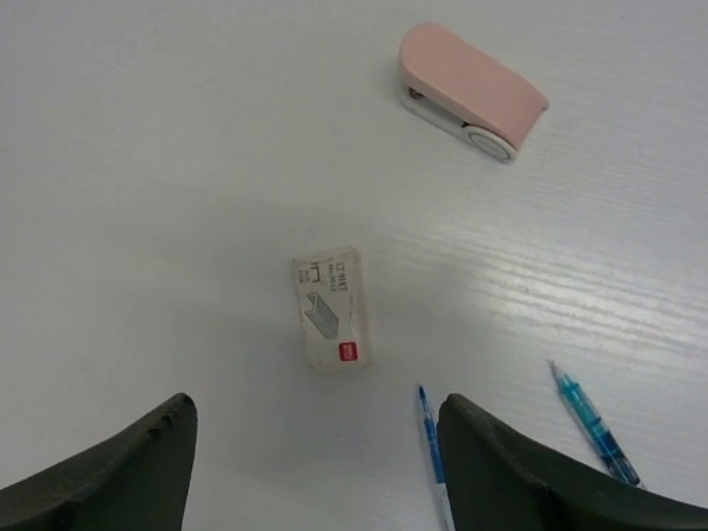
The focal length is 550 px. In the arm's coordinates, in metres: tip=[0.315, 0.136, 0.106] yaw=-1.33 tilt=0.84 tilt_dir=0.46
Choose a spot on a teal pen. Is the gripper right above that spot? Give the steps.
Teal pen: at (593, 422)
Going straight down, the gripper lands at: (374, 362)
Error right in the image: about 0.097 m
Error up in the image: about -0.025 m
Image right, in the arm's axes = (cos(yaw), sin(yaw)) = (cos(-1.33), sin(-1.33)) = (0.238, -0.971)
Image up, in the arm's axes = (-sin(yaw), cos(yaw)) = (0.971, 0.238)
Move = error right * image right + error up * image up = 0.097 * (0.238, -0.971) + (-0.025) * (0.971, 0.238) = (-0.001, -0.100) m
New position = tip + move = (0.315, 0.136) + (-0.001, -0.100) = (0.314, 0.036) m
Length of the move = sqrt((-0.001)^2 + (-0.100)^2) = 0.100 m
Lined up (within 0.02 m)? 0.100 >= 0.02, so no
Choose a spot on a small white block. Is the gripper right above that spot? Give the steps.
Small white block: at (329, 310)
Going straight down, the gripper lands at: (374, 362)
Error right in the image: about -0.020 m
Error up in the image: about 0.025 m
Image right, in the arm's axes = (cos(yaw), sin(yaw)) = (cos(-1.33), sin(-1.33)) = (0.238, -0.971)
Image up, in the arm's axes = (-sin(yaw), cos(yaw)) = (0.971, 0.238)
Move = error right * image right + error up * image up = -0.020 * (0.238, -0.971) + 0.025 * (0.971, 0.238) = (0.020, 0.025) m
New position = tip + move = (0.315, 0.136) + (0.020, 0.025) = (0.335, 0.161) m
Length of the move = sqrt(0.020^2 + 0.025^2) = 0.032 m
Lined up (within 0.02 m)? 0.032 >= 0.02, so no
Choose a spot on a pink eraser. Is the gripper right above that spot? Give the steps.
Pink eraser: at (471, 89)
Going straight down, the gripper lands at: (374, 362)
Error right in the image: about 0.043 m
Error up in the image: about 0.113 m
Image right, in the arm's axes = (cos(yaw), sin(yaw)) = (cos(-1.33), sin(-1.33)) = (0.238, -0.971)
Image up, in the arm's axes = (-sin(yaw), cos(yaw)) = (0.971, 0.238)
Move = error right * image right + error up * image up = 0.043 * (0.238, -0.971) + 0.113 * (0.971, 0.238) = (0.120, -0.015) m
New position = tip + move = (0.315, 0.136) + (0.120, -0.015) = (0.435, 0.121) m
Length of the move = sqrt(0.120^2 + (-0.015)^2) = 0.121 m
Lined up (within 0.02 m)? 0.121 >= 0.02, so no
